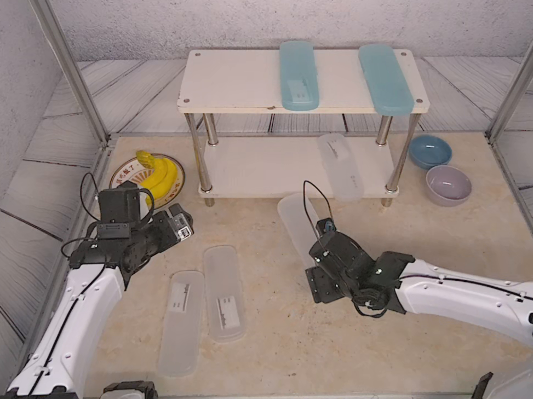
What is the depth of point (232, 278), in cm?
93.8
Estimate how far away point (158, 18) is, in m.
0.997
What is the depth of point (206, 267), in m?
0.953
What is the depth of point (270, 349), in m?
0.846
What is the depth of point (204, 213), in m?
1.070
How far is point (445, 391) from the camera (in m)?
0.792
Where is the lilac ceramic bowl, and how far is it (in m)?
(446, 185), 1.081 m
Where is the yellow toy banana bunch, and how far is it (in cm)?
(160, 177), 106.5 cm
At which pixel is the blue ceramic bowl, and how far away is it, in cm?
(427, 151), 116.9 cm
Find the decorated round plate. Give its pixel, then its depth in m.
(130, 169), 1.145 m
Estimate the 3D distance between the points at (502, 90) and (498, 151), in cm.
19.7
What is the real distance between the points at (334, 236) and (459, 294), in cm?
20.4
